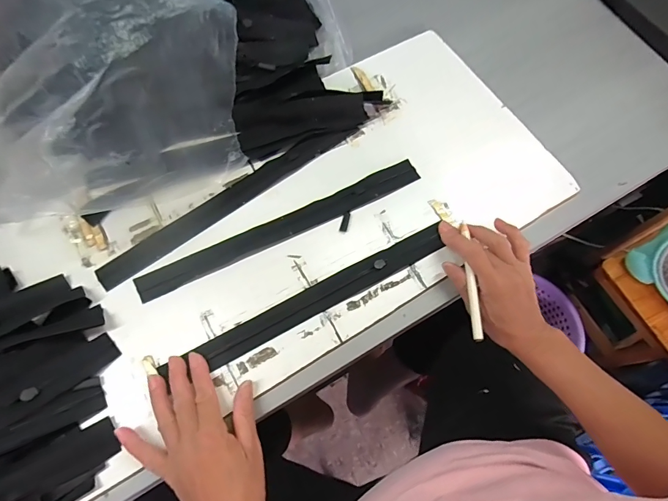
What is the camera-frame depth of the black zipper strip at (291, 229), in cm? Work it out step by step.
Opposite edges: (140, 298), (420, 175)
Physical size parallel to the image plane ≈ 35.8 cm
Size in the image = √((420 - 140)² + (298 - 175)²) = 306 px
Focal length ≈ 400 px
Depth = focal length · physical size / size in the image = 400 · 35.8 / 306 = 46.8 cm
